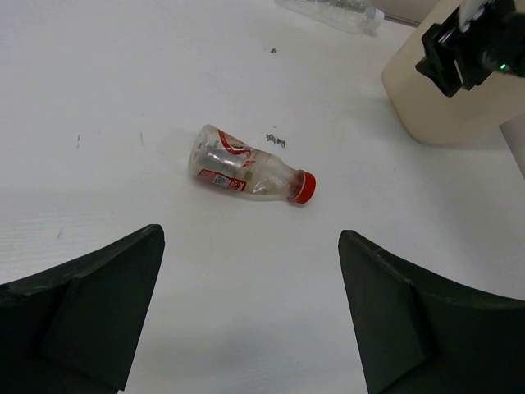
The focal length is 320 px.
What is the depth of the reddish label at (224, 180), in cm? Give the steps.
Actual size ≈ 5.3 cm
Edge pixels: (199, 172), (244, 187)
Size in pixels = √((244 − 199)² + (187 − 172)²) = 47 px
Distance from the camera = focal length × actual size / size in pixels = 320 × 5.3 / 47 = 36.1 cm
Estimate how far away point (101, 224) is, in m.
0.317
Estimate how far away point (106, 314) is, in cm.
9.8
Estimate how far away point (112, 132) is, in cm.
35.6
